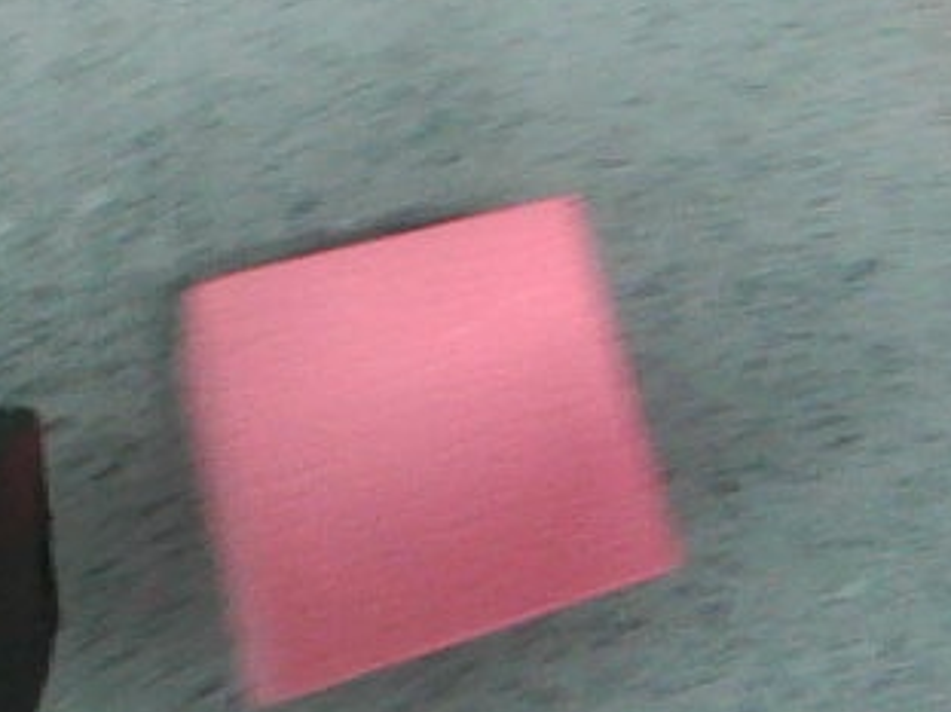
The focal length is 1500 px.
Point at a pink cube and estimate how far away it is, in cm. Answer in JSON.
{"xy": [420, 429], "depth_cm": 21.5}
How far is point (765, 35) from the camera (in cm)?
31.9
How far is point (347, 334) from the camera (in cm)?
21.7
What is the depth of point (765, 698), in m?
0.274
